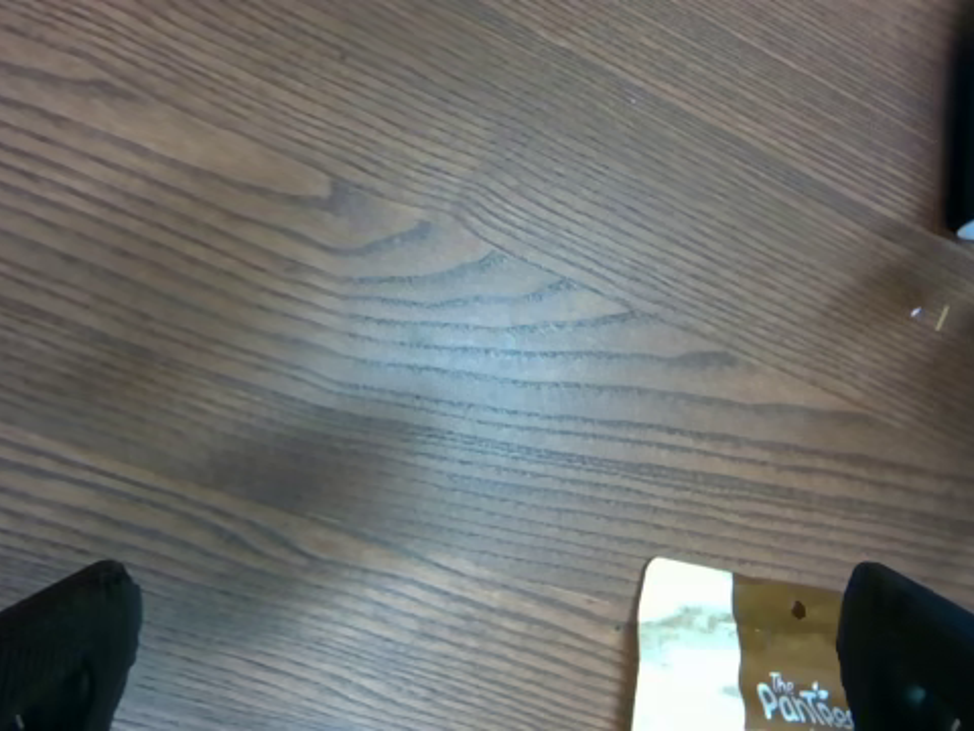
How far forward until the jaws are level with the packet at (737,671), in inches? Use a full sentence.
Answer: Along where the gripper points, the separation between its tips and the packet at (737,671) is 5 in.
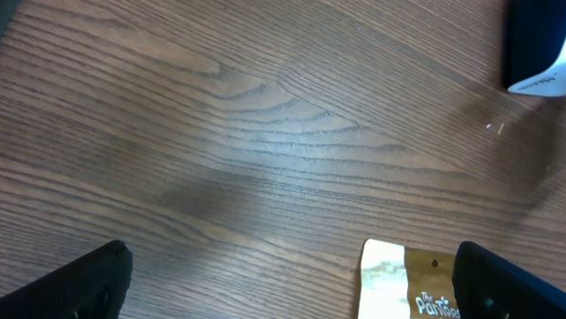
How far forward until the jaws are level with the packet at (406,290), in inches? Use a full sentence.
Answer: Along where the gripper points, the separation between its tips and the packet at (406,290) is 5 in.
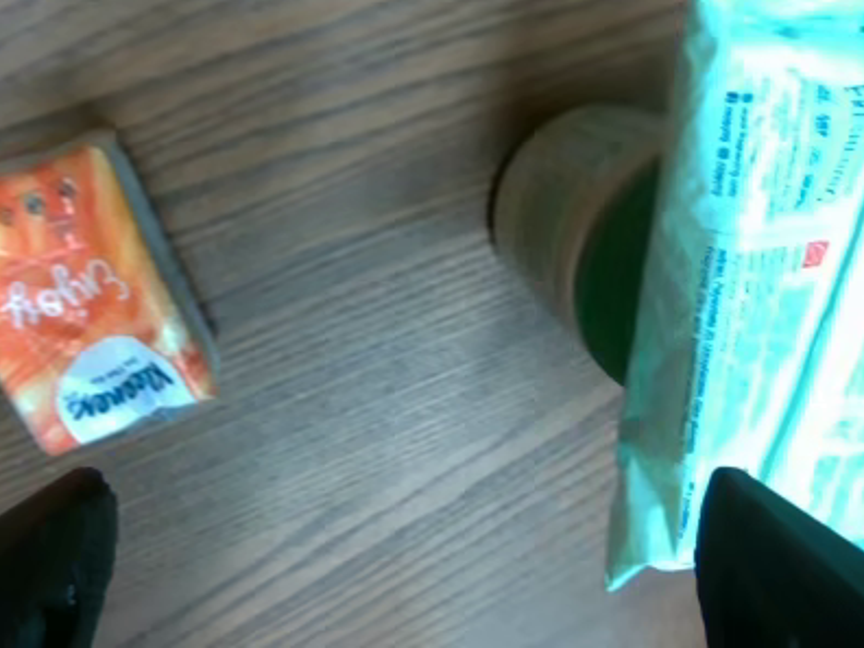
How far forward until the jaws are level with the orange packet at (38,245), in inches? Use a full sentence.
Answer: Along where the gripper points, the separation between its tips and the orange packet at (38,245) is 3 in.
